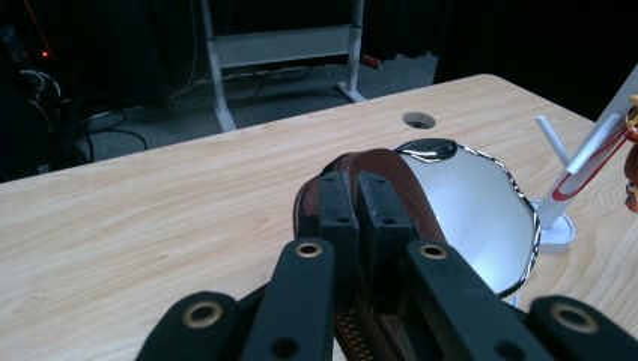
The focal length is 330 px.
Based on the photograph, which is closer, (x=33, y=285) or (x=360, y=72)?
(x=33, y=285)

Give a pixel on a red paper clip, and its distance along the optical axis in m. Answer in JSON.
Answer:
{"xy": [593, 170], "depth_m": 0.246}

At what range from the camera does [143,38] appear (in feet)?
4.161

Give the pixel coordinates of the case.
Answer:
(394, 166)

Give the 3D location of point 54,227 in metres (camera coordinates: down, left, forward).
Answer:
(0.046, 0.256, 0.314)

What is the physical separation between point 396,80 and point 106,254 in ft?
7.108

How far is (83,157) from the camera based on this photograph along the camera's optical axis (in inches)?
55.46

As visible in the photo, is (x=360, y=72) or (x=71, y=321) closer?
(x=71, y=321)

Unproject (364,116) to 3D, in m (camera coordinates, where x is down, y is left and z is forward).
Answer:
(-0.097, -0.069, 0.495)

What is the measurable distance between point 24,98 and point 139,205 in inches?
46.09

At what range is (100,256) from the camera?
292 millimetres

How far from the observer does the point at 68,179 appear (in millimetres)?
365

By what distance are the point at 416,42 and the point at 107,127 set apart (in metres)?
2.122

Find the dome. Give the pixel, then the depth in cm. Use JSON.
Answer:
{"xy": [474, 209], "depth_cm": 26.0}

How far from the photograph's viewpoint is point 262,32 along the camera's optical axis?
1582 mm

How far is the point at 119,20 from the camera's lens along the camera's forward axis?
4.164ft

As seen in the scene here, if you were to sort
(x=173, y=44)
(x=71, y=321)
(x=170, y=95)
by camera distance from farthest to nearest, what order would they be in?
1. (x=170, y=95)
2. (x=173, y=44)
3. (x=71, y=321)

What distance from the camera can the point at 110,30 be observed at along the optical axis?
51.96 inches

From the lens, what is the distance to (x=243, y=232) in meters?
0.319

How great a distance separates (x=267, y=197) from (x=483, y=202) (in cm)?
21.2
